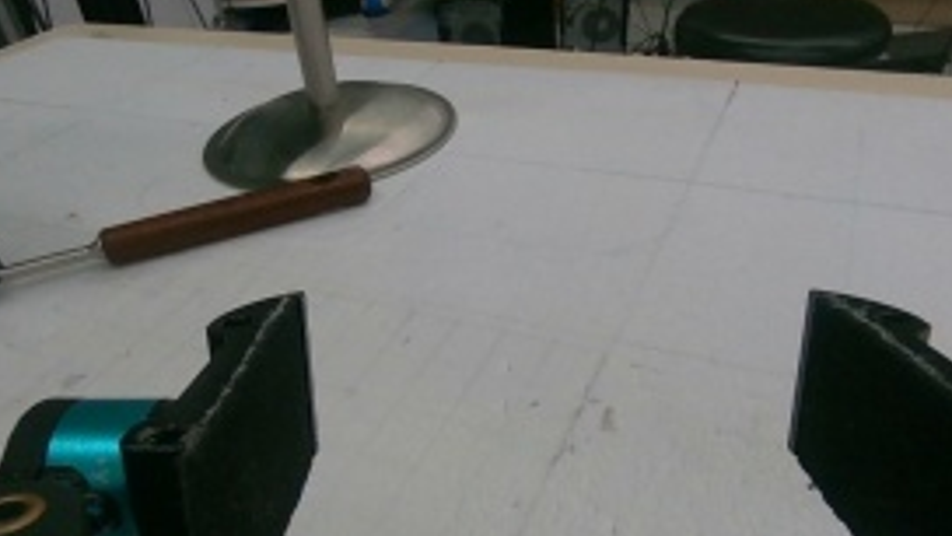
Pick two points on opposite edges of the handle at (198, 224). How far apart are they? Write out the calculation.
Real size ≈ 12.6 cm
Endpoints: (102, 249), (370, 182)
Apparent size = √((370 − 102)² + (249 − 182)²) = 276 px
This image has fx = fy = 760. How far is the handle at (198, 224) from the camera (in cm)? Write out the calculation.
Distance = focal length × real size ÷ apparent size = 760 × 12.6 ÷ 276 = 34.7 cm
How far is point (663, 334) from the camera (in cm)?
27.8
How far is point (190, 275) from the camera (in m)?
0.339
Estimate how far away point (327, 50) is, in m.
0.417
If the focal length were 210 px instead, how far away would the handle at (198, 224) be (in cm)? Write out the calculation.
Distance = focal length × real size ÷ apparent size = 210 × 12.6 ÷ 276 = 9.6 cm
